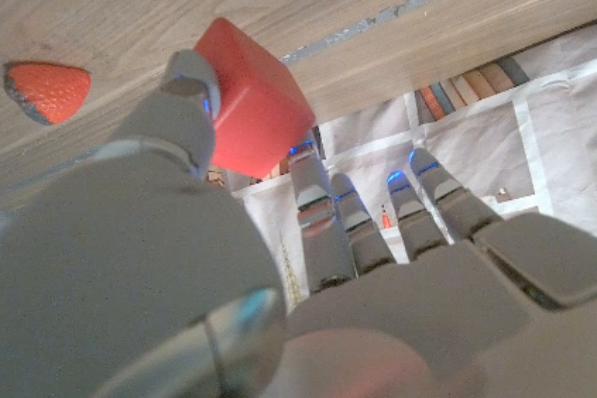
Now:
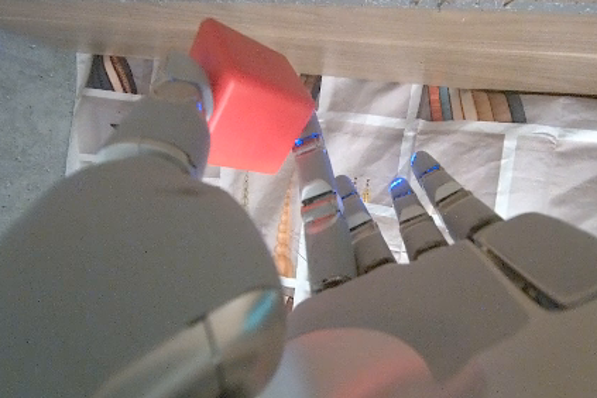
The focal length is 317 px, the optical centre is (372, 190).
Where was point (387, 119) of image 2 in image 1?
[392, 137]
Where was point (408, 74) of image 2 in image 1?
[396, 87]
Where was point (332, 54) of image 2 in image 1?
[320, 101]
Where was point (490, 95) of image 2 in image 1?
[482, 70]
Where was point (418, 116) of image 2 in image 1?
[420, 122]
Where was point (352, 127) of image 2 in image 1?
[362, 160]
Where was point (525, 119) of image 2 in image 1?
[527, 77]
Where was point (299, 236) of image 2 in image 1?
hidden
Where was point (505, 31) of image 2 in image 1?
[471, 5]
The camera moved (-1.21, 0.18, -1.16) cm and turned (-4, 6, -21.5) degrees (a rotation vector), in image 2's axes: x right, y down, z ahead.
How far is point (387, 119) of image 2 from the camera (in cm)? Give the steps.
Match in image 1: (392, 137)
Lens distortion: small
Corrected for the turn = (392, 137) rotated by (4, -6, 21.5) degrees = (382, 120)
Shift in x = 382 - 387 = -5 px, too small to triangulate
Estimated depth ≈ 56.9 cm
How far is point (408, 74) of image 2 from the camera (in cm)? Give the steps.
Match in image 1: (396, 87)
Lens distortion: small, but non-square pixels can throw off triangulation
Estimated depth ≈ 50.8 cm
